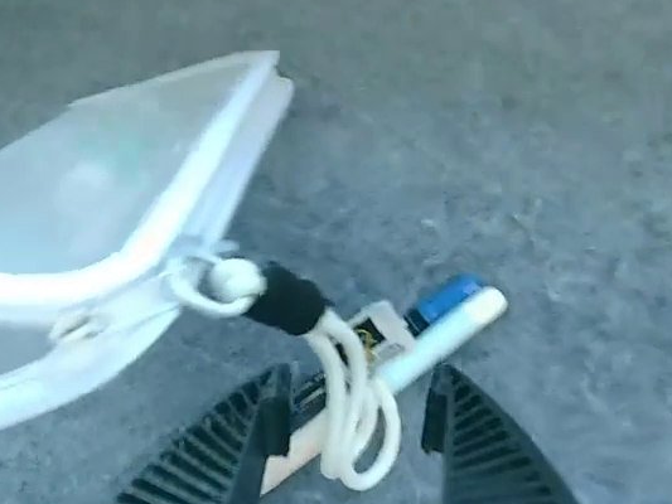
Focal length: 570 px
Of the point at <641, 406> and the point at <236, 324>, which is a longer way from the camera?
The point at <236, 324>.

Quick check: how far is the point at <236, 324> from the point at <278, 489>? I need it in millimetres.
75 mm.

What's the z-distance of the point at <620, 378> from the camera? I need it in millimetres.
202 mm.

